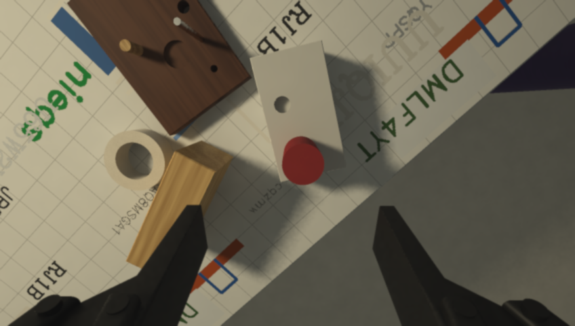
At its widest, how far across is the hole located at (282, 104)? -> About 1.2 centimetres.
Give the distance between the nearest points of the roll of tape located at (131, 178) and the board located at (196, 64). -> About 1.0 centimetres.
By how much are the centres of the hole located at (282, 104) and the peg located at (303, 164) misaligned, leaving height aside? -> About 3.9 centimetres.
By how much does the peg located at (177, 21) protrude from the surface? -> About 4.8 centimetres.
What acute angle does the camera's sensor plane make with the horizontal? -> About 12°.
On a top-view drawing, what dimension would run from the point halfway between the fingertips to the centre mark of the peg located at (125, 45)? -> About 15.0 centimetres.
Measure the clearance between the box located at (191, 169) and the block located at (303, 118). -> About 4.0 centimetres.
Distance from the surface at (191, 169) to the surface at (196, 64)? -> About 8.9 centimetres.
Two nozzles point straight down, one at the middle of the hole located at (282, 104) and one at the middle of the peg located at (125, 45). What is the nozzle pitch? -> About 12.3 centimetres.
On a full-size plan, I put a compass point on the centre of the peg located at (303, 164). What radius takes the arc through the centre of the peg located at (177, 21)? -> About 11.6 centimetres.
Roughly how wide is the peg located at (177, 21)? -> About 0.5 centimetres.
